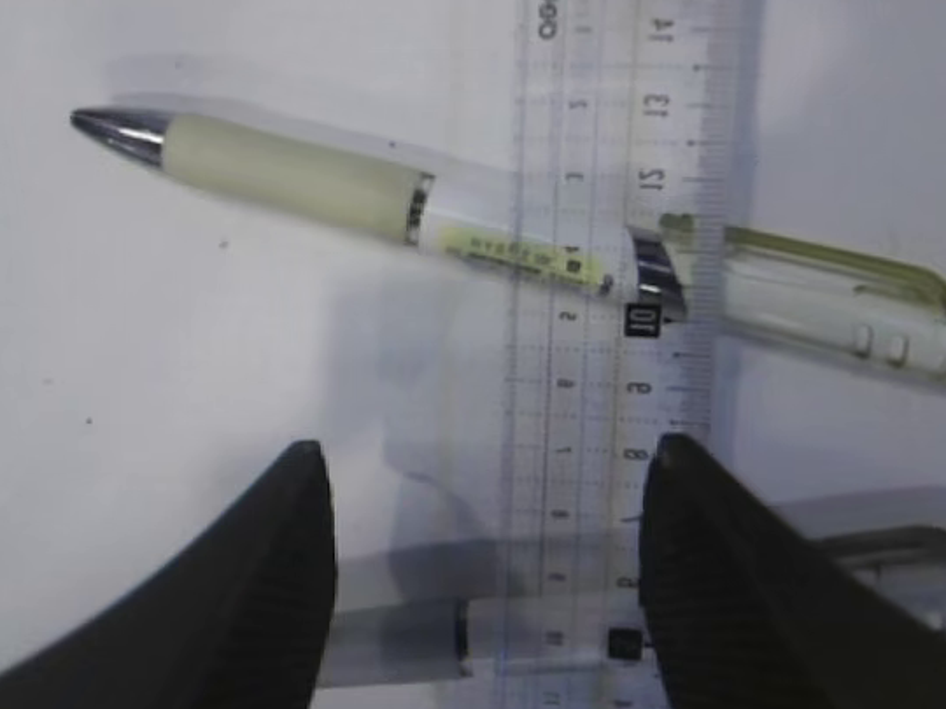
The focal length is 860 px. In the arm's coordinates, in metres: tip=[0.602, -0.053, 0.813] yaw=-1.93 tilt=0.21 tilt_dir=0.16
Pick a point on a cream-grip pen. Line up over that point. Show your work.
Cream-grip pen: at (855, 307)
Where the gripper would land: (492, 407)
Offset right in the picture ≈ 0.053 m
Offset up in the picture ≈ 0.021 m
Picture right, in the arm's axes = (cos(yaw), sin(yaw)) = (cos(-1.93), sin(-1.93)) = (-0.352, -0.936)
Picture up, in the arm's axes = (-sin(yaw), cos(yaw)) = (0.936, -0.352)
Move = offset right × picture right + offset up × picture up = 0.053 × (-0.352, -0.936) + 0.021 × (0.936, -0.352) = (0.001, -0.057) m
New position = tip + move = (0.602, -0.053) + (0.001, -0.057) = (0.603, -0.110) m
Length of the move = √(0.001² + (-0.057)²) = 0.057 m
Lined up already (within 0.02 m)? 0.057 ≥ 0.02, so no
